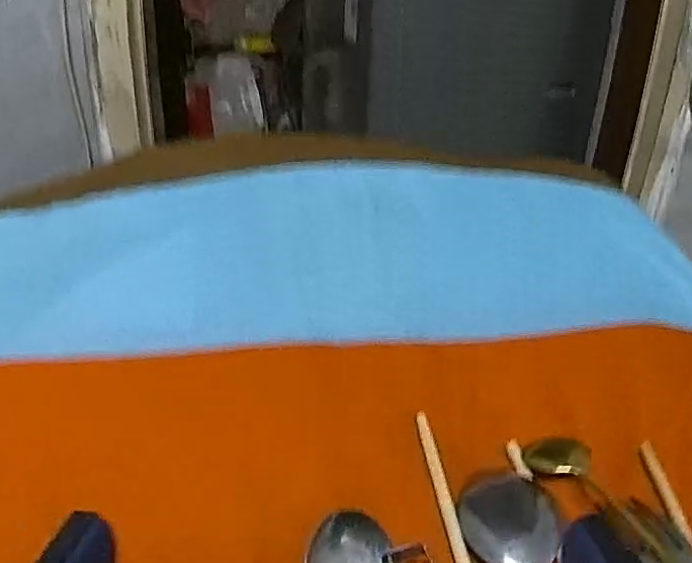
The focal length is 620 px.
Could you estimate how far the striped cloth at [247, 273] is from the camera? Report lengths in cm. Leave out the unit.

31.2

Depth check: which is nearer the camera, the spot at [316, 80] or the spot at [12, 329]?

spot at [12, 329]

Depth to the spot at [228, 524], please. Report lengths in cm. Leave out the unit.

20.4

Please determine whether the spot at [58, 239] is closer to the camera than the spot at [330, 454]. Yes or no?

no

